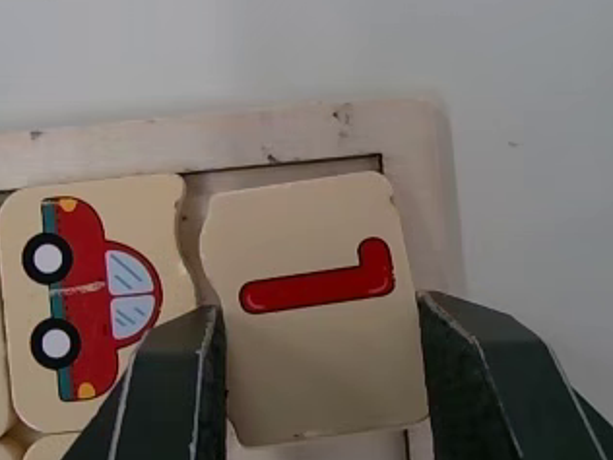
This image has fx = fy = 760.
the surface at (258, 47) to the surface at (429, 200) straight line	1.3 in
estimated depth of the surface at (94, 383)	4.0 in
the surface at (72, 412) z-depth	4.0 in
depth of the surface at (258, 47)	4.3 in
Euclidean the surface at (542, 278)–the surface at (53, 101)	2.9 in
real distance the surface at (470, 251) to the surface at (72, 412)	2.4 in
